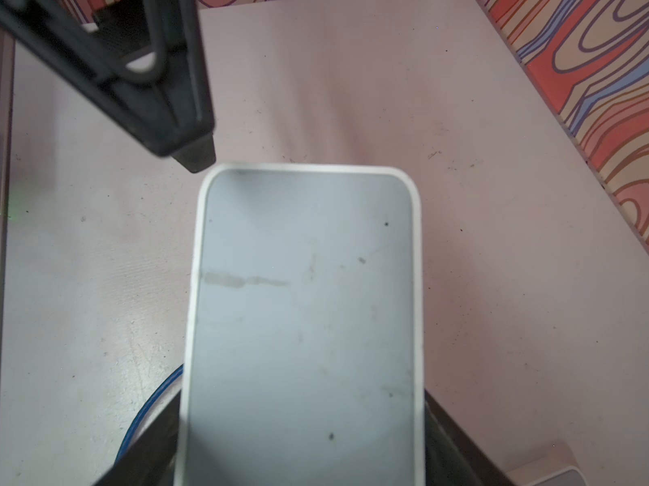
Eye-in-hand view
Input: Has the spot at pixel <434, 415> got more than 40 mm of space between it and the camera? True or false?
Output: true
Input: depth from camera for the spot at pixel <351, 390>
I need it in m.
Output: The camera is 0.081 m from the spot at pixel <351, 390>.
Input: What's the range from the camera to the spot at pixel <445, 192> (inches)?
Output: Close to 14.1 in.
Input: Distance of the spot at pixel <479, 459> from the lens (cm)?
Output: The depth is 6.5 cm.
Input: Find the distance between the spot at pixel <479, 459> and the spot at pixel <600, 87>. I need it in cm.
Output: My estimate is 54.3 cm.
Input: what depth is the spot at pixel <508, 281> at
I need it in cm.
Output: Roughly 33.3 cm.
